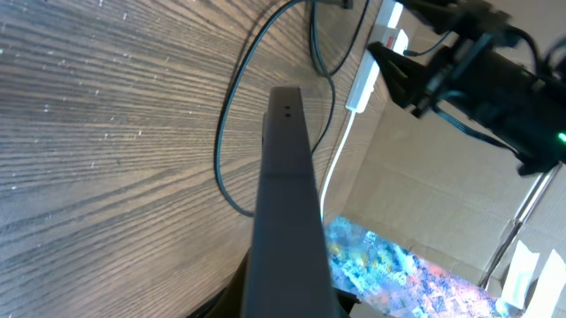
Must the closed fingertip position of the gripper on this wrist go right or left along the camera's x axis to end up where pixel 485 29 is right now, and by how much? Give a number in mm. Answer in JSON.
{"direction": "right", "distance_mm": 166}

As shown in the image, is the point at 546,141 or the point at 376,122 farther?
the point at 376,122

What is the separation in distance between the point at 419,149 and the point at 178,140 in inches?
32.04

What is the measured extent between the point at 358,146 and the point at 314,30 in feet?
1.682

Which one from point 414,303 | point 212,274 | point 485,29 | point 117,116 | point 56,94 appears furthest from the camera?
point 414,303

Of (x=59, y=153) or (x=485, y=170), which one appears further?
(x=485, y=170)

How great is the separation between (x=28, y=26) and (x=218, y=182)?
18.7 centimetres

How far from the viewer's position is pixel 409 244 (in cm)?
90.8

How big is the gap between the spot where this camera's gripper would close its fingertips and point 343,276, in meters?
1.031

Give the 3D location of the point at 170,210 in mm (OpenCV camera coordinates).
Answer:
(-97, 44, 244)

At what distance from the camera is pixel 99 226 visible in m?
0.190

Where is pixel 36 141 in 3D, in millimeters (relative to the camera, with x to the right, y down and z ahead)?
(-122, -9, 141)

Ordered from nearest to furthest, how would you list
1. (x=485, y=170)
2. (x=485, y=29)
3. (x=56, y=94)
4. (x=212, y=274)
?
(x=56, y=94) < (x=485, y=29) < (x=212, y=274) < (x=485, y=170)

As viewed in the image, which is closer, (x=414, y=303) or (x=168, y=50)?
(x=168, y=50)

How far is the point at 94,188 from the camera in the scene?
0.176m

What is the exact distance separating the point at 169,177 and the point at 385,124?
801 mm

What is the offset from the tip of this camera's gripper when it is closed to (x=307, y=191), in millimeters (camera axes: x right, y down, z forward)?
(7, -25, -15)

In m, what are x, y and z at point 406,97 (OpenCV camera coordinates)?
(0.127, -0.064, 0.297)

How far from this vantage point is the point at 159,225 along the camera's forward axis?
0.240 metres

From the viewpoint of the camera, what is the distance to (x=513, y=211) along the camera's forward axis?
0.779 m

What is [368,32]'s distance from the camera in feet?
1.597

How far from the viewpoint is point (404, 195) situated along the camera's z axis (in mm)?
900

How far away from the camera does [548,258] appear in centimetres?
75.6

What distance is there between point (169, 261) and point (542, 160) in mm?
346

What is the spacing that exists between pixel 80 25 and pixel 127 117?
0.055 m

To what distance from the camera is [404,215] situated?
90.5cm

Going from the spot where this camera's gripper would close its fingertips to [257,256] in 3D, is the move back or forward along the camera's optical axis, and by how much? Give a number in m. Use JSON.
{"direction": "back", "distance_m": 0.032}
